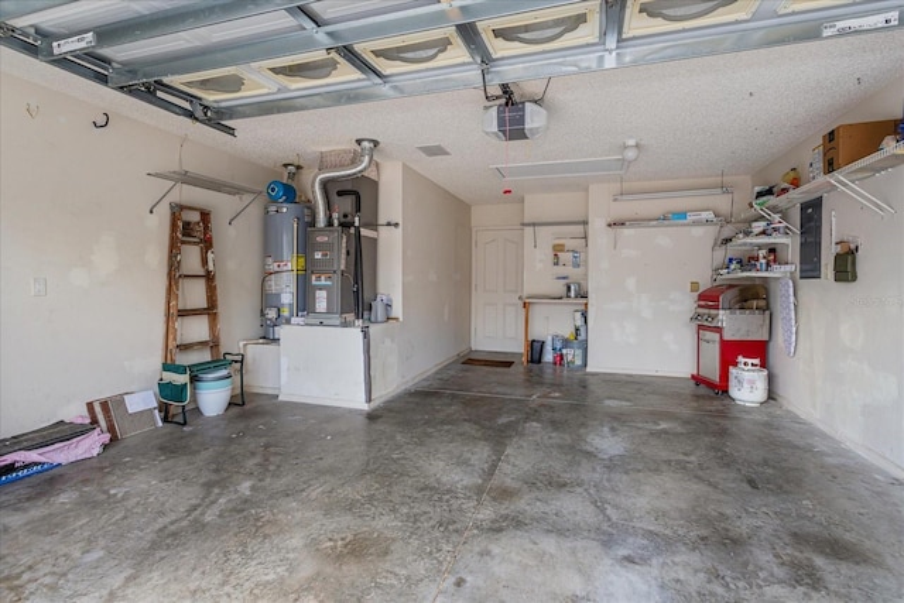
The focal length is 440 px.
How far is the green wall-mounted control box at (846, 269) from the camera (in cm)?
331.2
